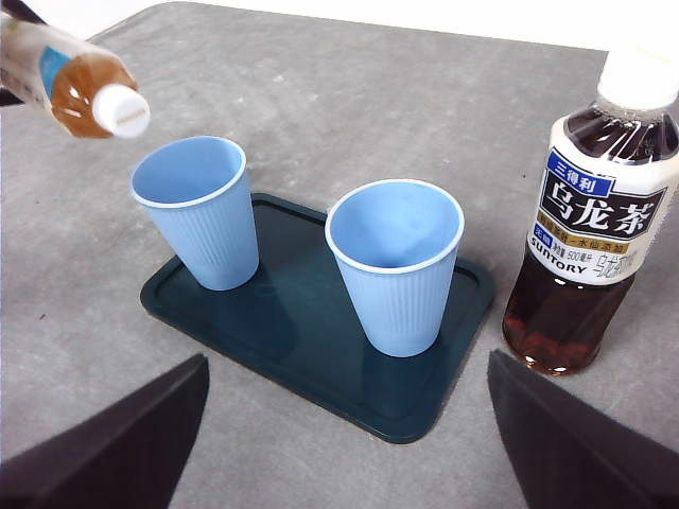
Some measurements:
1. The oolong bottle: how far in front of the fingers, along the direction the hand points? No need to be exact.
12 cm
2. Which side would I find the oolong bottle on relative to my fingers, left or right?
Right
